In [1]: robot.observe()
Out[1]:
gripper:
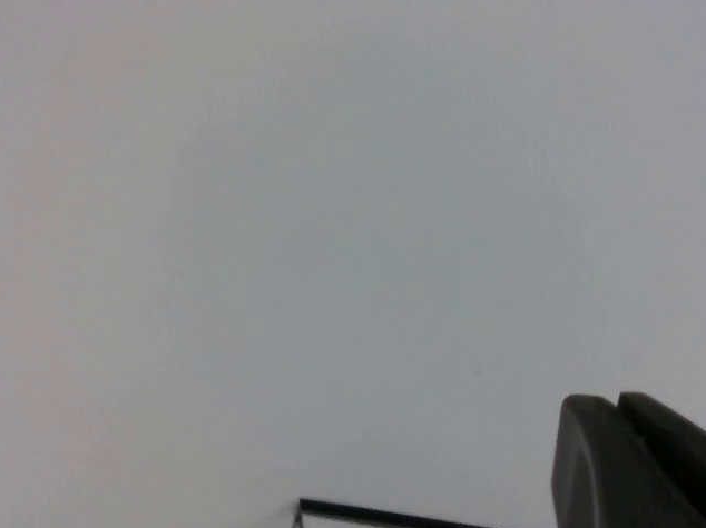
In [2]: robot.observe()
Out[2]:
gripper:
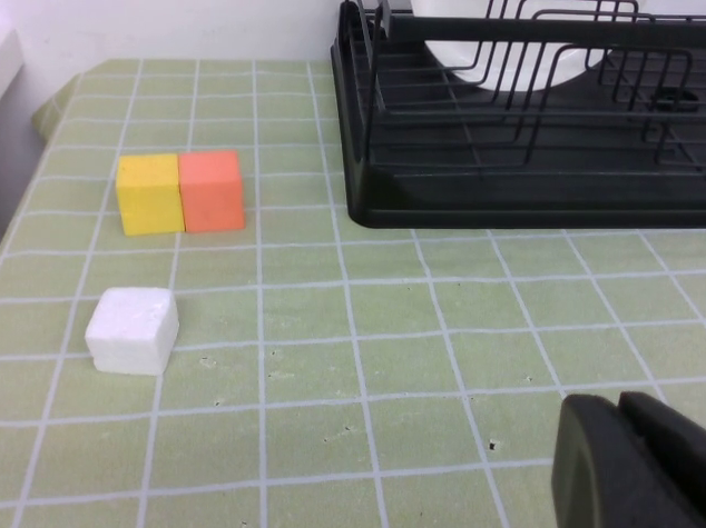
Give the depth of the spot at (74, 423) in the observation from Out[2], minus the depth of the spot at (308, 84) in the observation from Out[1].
-10.8cm.
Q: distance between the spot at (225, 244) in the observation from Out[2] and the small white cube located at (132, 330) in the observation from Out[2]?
10.9cm.
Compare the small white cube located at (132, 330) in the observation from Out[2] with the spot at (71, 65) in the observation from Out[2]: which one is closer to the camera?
The small white cube located at (132, 330) in the observation from Out[2].
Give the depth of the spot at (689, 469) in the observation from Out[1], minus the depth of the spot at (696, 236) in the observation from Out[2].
-35.3cm.
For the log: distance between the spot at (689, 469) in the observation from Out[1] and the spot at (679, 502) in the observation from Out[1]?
1.1cm.
